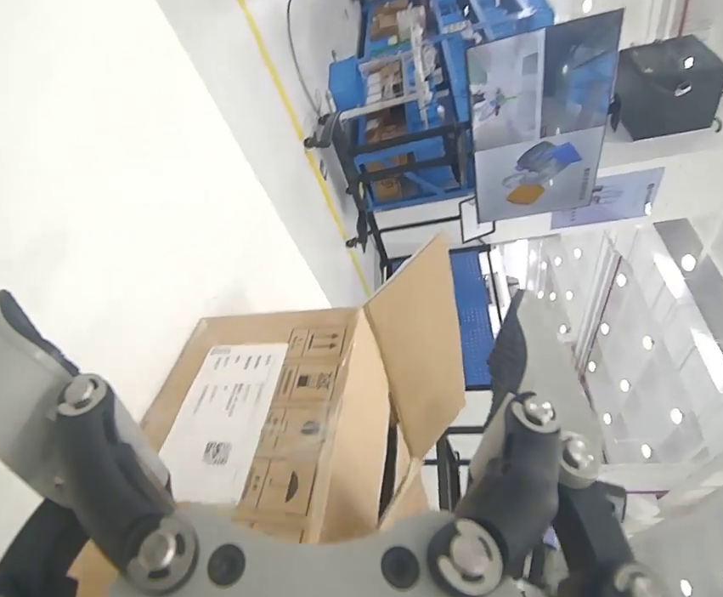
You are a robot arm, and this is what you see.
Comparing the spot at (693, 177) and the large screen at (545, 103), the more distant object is the spot at (693, 177).
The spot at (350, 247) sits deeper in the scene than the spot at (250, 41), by 1.28 metres.
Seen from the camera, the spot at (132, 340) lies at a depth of 0.30 metres.
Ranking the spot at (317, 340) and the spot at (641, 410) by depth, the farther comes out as the spot at (641, 410).
